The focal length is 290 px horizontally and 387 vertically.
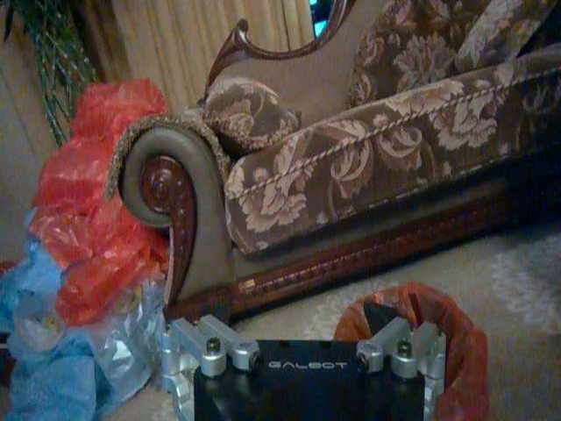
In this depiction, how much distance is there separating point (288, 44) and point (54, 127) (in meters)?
1.553

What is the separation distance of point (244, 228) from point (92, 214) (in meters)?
0.723

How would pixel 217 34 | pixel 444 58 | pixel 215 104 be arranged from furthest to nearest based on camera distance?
pixel 217 34 → pixel 444 58 → pixel 215 104

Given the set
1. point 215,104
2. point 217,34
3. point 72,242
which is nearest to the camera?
point 215,104

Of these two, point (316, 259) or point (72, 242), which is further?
point (72, 242)

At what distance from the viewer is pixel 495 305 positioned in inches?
33.17

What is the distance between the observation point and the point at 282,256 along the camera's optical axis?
987 mm

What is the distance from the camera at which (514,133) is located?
2.826 feet

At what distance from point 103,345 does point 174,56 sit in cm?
173.7

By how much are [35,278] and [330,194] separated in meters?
1.137

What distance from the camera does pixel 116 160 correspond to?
0.827 m

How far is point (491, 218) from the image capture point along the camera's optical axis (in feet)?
3.319

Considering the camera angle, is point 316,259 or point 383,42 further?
point 383,42

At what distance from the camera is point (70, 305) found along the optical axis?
92.8 cm

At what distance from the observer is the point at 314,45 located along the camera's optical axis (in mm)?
1694

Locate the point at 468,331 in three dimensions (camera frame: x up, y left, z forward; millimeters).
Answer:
(-145, -298, 460)

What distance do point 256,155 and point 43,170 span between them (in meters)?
0.944

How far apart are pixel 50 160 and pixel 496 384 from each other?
161.9cm

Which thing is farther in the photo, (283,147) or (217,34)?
(217,34)

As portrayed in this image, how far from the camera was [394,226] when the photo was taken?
100.3cm

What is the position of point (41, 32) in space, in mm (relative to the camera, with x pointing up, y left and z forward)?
(734, 1318, 1538)

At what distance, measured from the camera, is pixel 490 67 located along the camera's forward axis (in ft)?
3.019

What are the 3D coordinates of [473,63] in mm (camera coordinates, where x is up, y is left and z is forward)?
(485, -817, 1229)
